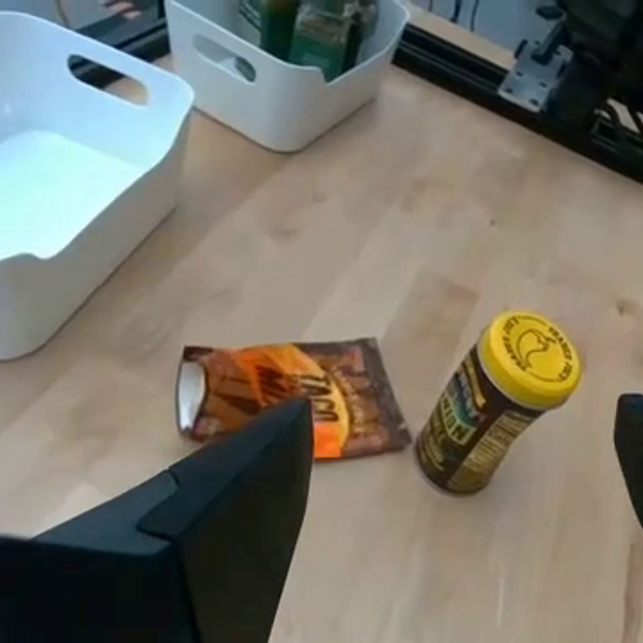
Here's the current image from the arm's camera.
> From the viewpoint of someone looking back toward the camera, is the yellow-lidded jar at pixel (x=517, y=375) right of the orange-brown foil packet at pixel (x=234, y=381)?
No
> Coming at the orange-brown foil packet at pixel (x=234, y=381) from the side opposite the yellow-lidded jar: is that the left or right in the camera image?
Left
